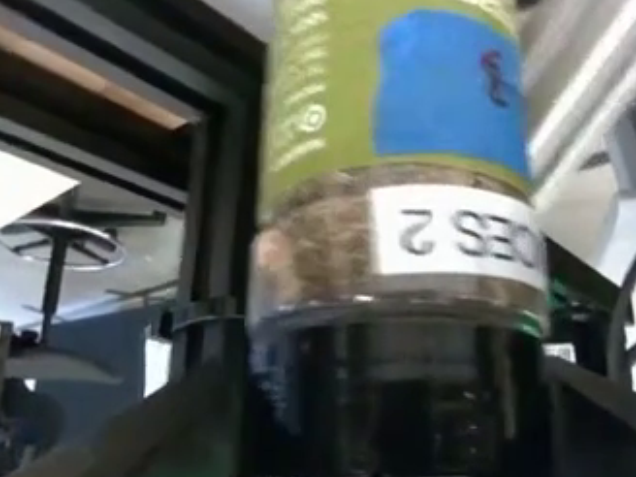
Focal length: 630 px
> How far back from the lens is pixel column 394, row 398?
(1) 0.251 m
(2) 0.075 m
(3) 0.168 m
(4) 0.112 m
(2) 0.075 m
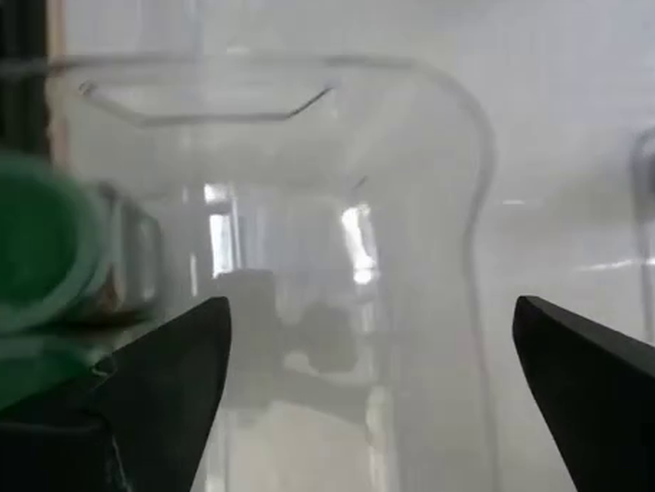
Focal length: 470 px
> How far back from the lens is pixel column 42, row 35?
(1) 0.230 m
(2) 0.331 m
(1) 0.230 m
